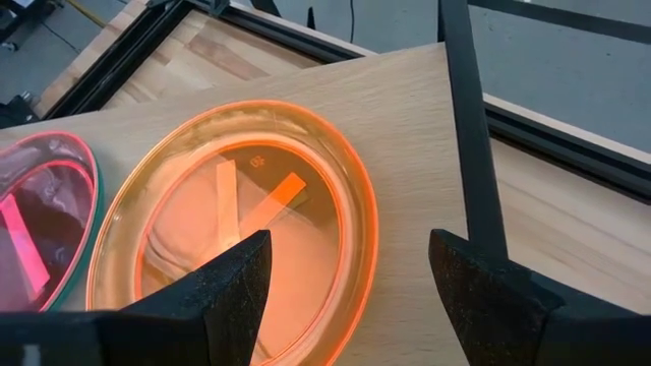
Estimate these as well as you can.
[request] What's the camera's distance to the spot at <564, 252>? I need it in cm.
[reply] 24.7 cm.
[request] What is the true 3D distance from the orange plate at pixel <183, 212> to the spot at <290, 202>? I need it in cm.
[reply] 6.8 cm.
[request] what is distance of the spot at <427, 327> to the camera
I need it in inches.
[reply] 5.1 in.
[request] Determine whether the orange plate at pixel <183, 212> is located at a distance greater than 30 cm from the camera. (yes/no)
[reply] No.
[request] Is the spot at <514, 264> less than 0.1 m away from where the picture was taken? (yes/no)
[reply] Yes.
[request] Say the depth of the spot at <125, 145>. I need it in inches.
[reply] 9.2 in.
